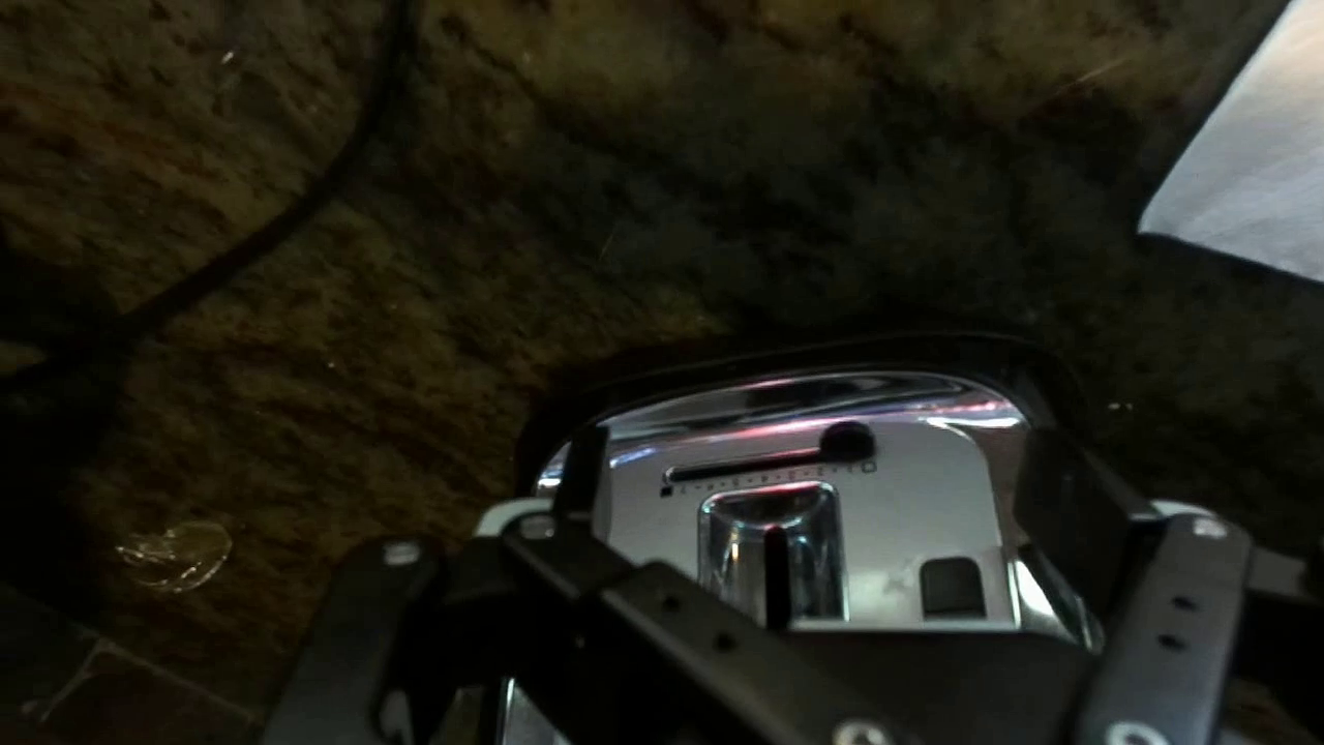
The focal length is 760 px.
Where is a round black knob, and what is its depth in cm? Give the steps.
Pixel: (848, 442)
Opposite edges: (819, 441), (873, 441)
Apparent span = 873 - 819 = 54 px
True span ≈ 1.3 cm
Distance = focal length * true span / apparent span = 760 * 1.3 / 54 = 18.3 cm
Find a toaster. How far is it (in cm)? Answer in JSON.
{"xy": [910, 486], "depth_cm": 18.0}
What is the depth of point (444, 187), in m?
0.215
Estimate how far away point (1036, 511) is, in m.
0.152
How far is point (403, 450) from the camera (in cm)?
29.0
